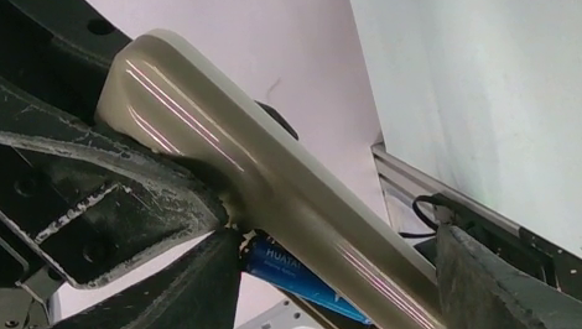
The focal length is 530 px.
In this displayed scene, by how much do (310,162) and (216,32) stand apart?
23.61 inches

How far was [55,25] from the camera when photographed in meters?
0.180

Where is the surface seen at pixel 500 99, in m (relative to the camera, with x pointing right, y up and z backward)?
(0.158, 0.049, -0.388)

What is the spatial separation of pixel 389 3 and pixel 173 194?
45.8cm

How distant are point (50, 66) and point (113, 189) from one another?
6.4 centimetres

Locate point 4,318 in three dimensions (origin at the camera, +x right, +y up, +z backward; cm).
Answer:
(-14.5, -7.8, -28.2)

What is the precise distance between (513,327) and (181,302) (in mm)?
54

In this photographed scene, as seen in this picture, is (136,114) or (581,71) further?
(581,71)

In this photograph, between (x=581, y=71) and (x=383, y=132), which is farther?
(x=383, y=132)

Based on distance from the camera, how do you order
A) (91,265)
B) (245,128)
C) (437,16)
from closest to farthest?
(245,128), (91,265), (437,16)

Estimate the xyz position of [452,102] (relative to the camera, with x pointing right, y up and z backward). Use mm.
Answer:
(146, 56, -469)

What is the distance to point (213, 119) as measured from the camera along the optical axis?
132 millimetres

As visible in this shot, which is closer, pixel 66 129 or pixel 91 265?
pixel 66 129

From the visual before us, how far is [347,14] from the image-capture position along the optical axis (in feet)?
2.388

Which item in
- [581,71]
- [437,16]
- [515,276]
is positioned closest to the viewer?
[515,276]

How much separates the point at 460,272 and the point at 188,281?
0.058m

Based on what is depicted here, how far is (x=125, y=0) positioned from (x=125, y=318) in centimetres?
65.9

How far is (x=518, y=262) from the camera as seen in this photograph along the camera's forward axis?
42.1 centimetres

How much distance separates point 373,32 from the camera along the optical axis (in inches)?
24.29

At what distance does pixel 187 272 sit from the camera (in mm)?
106

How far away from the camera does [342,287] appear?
14.1 centimetres

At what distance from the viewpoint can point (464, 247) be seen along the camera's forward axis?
0.386ft

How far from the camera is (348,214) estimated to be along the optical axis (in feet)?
0.449
